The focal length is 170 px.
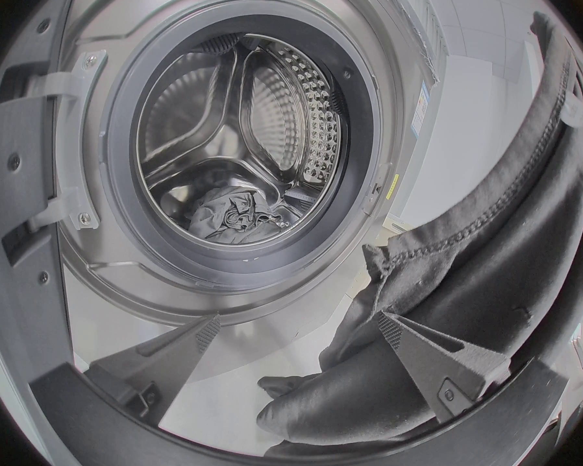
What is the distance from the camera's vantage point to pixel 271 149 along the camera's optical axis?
0.454m

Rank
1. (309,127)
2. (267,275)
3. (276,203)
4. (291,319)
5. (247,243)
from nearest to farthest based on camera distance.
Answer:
(267,275)
(247,243)
(291,319)
(309,127)
(276,203)

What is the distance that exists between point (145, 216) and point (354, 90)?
10.95 inches

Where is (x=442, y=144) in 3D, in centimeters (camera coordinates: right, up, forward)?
(192.0, 112.7, 152.3)

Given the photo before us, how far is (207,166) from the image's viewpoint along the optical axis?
0.377 meters

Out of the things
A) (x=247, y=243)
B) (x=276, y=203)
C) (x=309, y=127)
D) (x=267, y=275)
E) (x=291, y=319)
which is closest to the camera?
(x=267, y=275)

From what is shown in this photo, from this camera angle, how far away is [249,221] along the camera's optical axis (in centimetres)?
36.7

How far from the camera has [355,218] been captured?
306mm

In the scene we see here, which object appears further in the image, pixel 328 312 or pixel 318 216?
pixel 328 312

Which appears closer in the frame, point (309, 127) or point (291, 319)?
point (291, 319)

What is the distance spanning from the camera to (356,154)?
0.259m

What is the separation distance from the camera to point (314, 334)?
1.674 ft

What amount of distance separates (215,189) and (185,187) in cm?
7.8

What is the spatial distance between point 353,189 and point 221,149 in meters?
0.321

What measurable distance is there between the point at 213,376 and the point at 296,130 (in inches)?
27.72

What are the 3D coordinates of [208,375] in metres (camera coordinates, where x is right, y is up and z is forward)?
(-0.192, -0.326, 0.291)

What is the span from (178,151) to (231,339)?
0.410 meters

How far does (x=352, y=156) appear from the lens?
26.9cm

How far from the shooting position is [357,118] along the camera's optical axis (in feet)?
0.697

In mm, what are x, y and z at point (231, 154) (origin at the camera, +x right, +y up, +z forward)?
(-152, 199, 391)

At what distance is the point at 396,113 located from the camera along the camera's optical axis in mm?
222

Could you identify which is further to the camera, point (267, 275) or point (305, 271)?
point (305, 271)

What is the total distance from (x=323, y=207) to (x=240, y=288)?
0.213m
